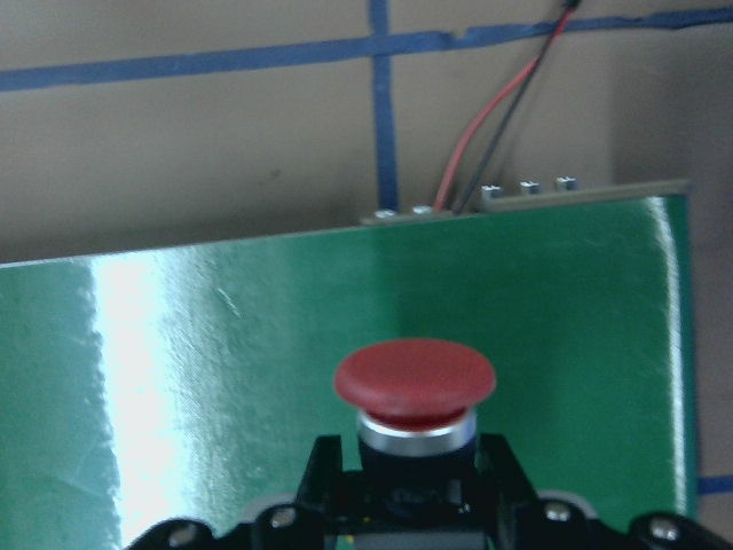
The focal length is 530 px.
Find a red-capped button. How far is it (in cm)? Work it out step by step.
Location: (416, 384)
Edge pixels: (335, 384), (495, 384)
Apparent size = 495 - 335 = 160 px
Real size ≈ 4.7 cm
Depth = focal length × real size / apparent size = 530 × 4.7 / 160 = 15.6 cm
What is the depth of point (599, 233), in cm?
21.0
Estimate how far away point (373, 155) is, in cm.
27.6
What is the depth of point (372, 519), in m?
0.110
